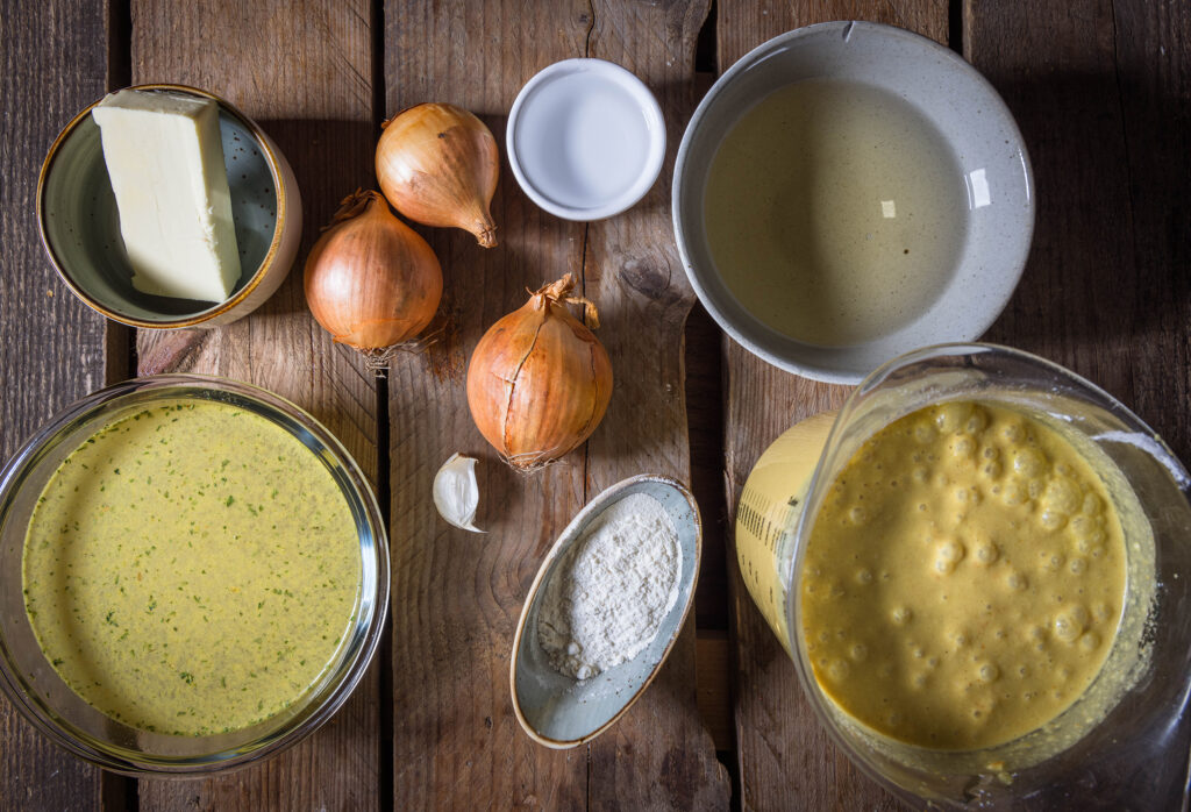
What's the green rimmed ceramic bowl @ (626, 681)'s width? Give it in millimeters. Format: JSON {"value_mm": 64}
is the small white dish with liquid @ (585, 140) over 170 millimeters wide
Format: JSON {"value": false}
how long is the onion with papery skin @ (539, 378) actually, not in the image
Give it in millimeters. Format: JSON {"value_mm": 84}
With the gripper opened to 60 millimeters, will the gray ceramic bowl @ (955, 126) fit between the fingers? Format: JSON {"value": false}
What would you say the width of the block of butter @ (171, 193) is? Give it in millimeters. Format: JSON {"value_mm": 47}
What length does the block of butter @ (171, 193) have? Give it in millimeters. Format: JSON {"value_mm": 90}
